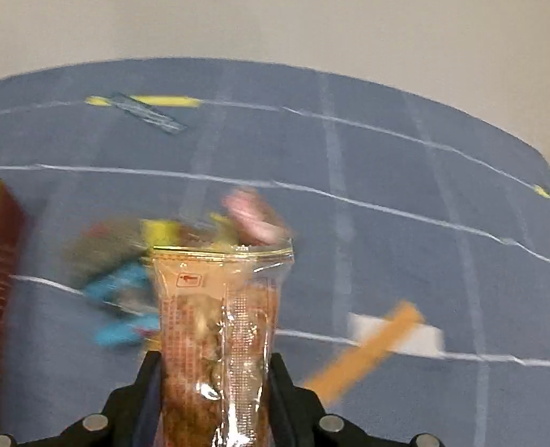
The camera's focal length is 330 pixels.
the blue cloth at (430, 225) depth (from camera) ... 0.281 m
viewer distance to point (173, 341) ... 0.102 m
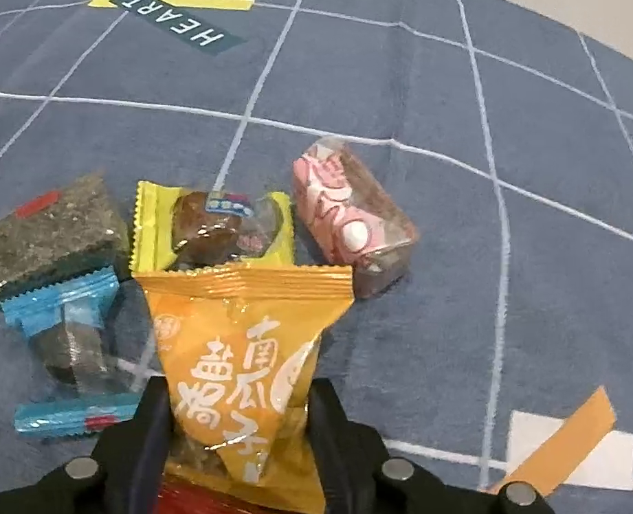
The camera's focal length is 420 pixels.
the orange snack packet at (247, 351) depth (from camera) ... 0.108 m
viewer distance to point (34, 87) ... 0.205 m
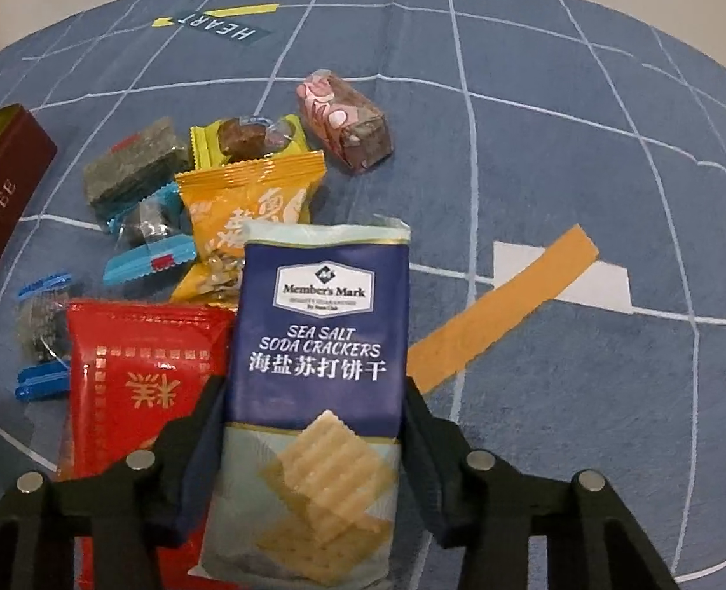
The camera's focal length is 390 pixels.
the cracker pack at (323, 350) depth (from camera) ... 0.109 m
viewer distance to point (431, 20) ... 0.252 m
